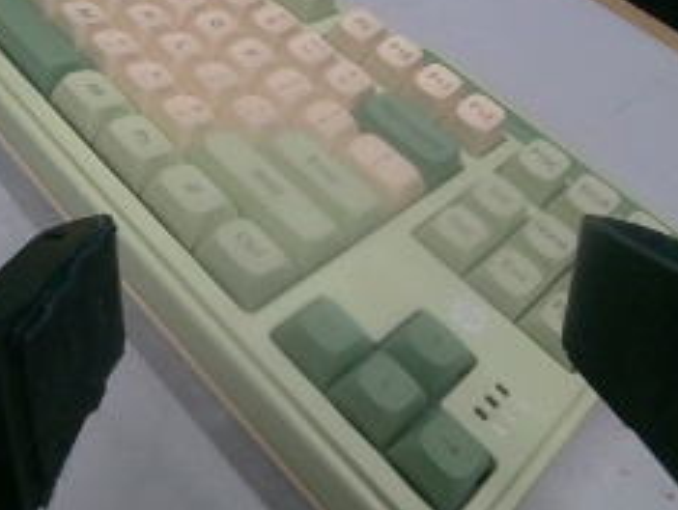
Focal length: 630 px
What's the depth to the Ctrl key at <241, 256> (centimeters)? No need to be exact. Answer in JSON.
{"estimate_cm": 16}
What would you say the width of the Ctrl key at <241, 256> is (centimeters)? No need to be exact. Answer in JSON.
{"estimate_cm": 2}
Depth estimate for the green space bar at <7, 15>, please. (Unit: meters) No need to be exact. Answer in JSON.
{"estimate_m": 0.20}
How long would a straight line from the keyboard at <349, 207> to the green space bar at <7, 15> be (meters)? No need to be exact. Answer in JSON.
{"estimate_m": 0.13}
